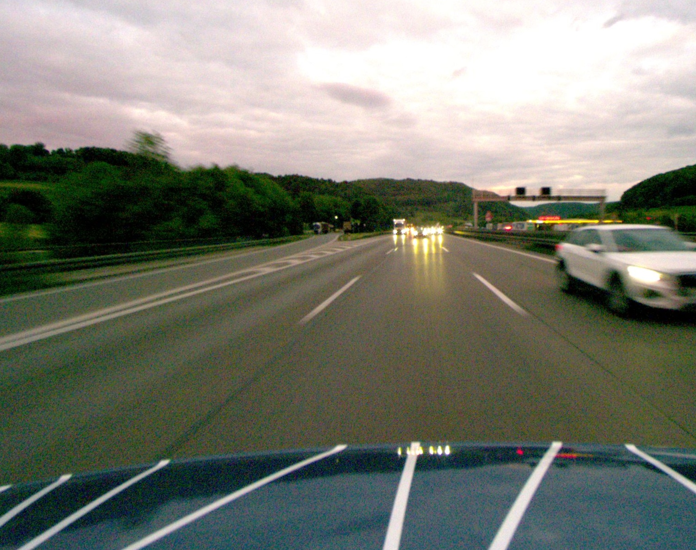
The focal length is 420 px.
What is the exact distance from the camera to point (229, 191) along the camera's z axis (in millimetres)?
48155

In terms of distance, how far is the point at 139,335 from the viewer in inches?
308

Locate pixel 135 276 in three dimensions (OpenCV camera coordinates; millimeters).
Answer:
(-8165, -37, 18316)

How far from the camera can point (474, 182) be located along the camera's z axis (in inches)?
2354

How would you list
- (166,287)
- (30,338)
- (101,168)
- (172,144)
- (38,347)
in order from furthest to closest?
1. (172,144)
2. (101,168)
3. (166,287)
4. (30,338)
5. (38,347)

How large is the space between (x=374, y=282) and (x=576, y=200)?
55.9m

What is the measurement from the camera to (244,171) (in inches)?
2236

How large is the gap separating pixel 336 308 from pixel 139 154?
2245 inches

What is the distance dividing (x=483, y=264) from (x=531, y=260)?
549cm

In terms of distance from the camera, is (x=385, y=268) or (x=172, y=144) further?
(x=172, y=144)

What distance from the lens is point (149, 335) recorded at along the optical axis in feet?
25.4

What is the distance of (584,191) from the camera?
5619cm

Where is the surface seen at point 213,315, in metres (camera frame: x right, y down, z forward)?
(-2.65, 0.79, 9.27)

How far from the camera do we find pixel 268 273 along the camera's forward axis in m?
17.5

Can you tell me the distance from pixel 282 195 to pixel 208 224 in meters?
27.2

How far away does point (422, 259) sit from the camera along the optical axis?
66.4ft

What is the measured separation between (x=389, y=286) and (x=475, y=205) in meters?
51.9

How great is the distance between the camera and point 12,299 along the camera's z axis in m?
13.3

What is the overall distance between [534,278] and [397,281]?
13.6ft

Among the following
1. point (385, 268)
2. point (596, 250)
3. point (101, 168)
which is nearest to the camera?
point (596, 250)

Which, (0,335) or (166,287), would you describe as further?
(166,287)

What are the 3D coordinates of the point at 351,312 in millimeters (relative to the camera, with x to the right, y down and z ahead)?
(146, 740, 8773)

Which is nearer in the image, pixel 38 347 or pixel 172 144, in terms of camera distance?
pixel 38 347
